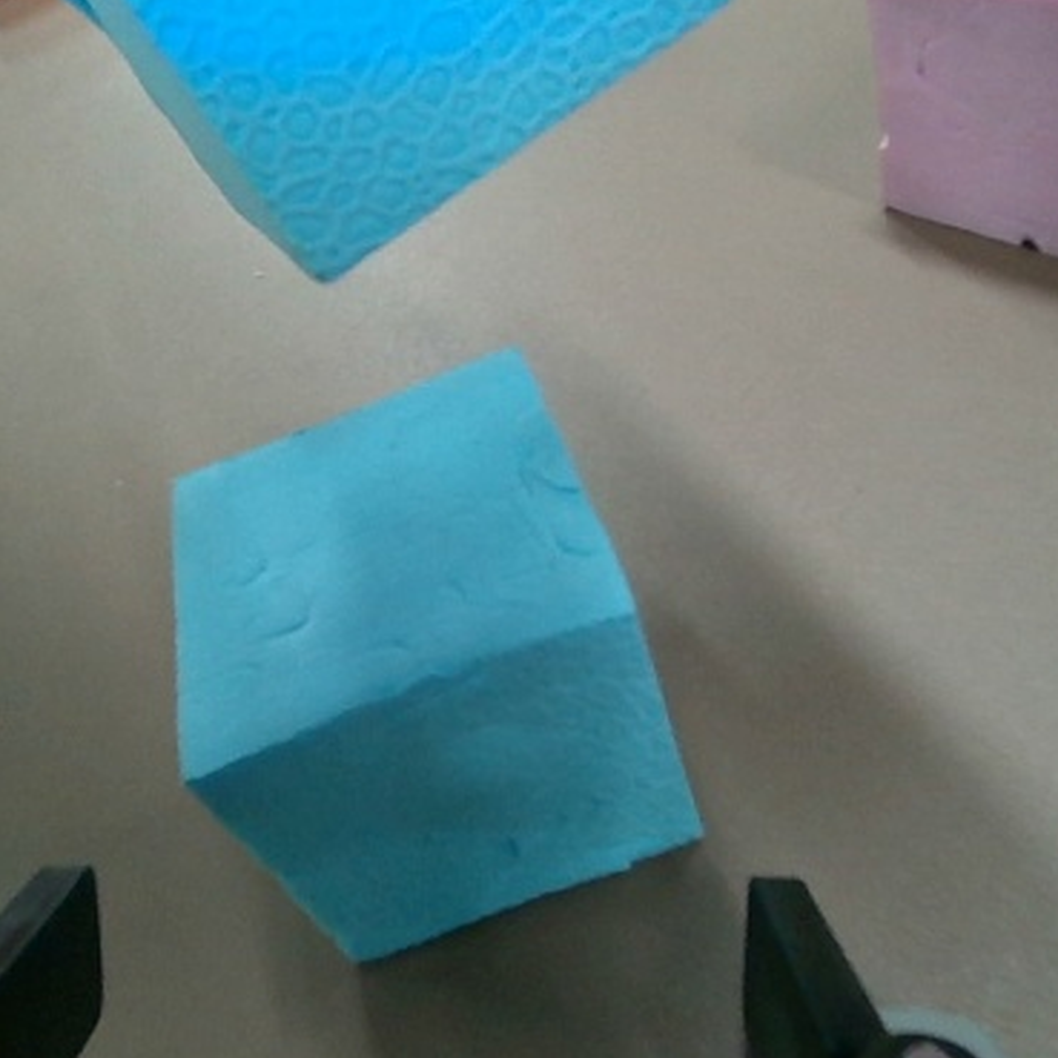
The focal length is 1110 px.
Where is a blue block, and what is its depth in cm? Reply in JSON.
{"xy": [425, 721], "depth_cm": 14.4}
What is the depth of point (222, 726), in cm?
14.5
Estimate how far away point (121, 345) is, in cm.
34.0
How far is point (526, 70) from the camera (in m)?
0.132
